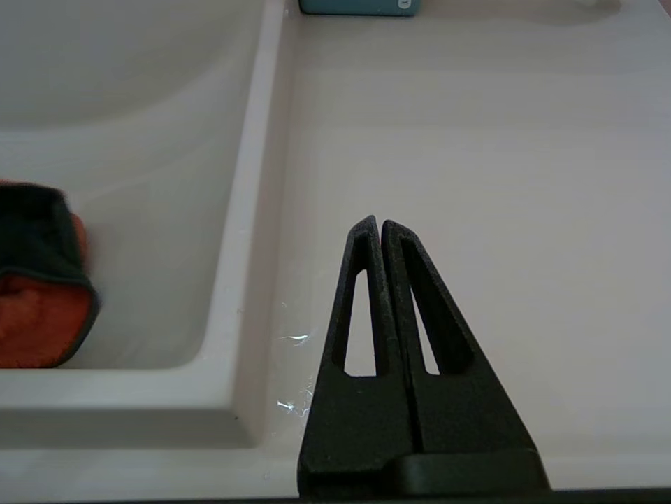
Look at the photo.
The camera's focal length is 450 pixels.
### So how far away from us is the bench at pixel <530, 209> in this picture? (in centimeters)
31.3 centimeters.

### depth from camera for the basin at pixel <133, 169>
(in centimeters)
39.6 centimeters.

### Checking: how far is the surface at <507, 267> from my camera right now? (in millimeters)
289 millimeters.

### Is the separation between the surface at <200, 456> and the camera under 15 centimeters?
No.

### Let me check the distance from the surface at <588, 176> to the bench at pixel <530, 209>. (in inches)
2.4 inches.

